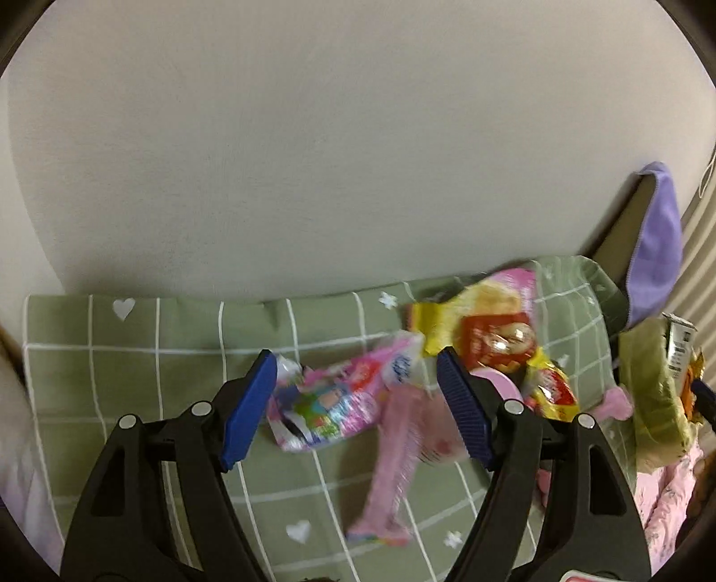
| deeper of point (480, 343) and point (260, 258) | Point (480, 343) |
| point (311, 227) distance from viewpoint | 16 cm |
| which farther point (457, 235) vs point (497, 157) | Point (457, 235) |
